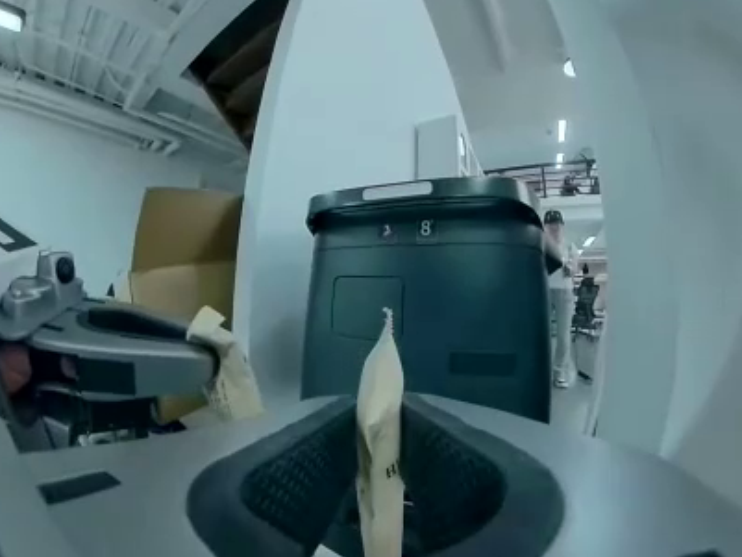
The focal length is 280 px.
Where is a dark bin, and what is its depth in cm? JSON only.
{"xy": [446, 252], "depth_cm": 51.0}
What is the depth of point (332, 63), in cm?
99.5
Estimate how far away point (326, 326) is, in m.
0.583
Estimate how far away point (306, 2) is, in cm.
84.7
